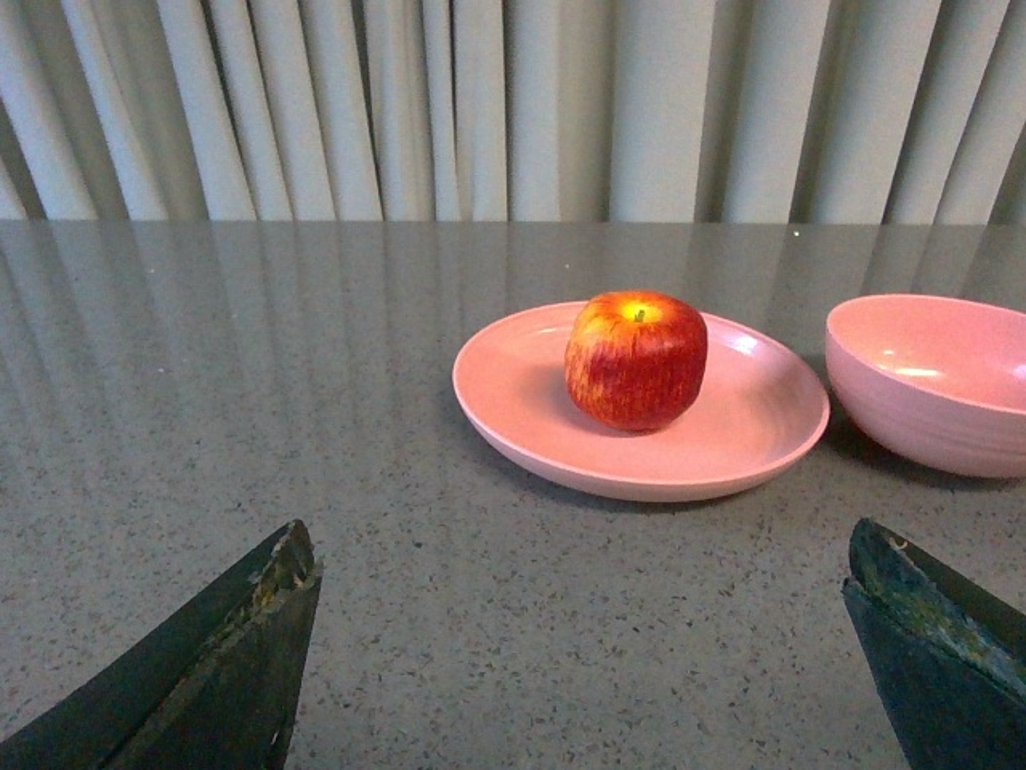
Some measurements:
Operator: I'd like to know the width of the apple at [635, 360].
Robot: 66mm.
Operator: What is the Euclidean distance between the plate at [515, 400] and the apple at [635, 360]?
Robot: 85mm.
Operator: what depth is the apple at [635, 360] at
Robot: 294mm.
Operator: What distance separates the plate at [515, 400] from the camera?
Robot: 355mm.
